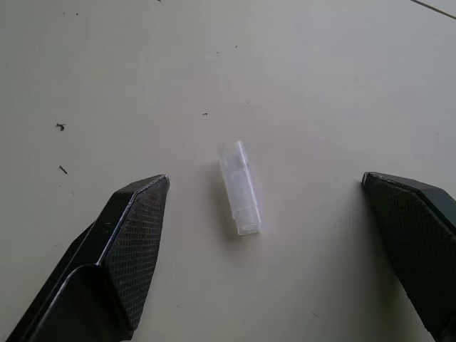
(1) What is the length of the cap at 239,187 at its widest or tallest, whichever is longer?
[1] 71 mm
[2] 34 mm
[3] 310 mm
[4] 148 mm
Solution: 2
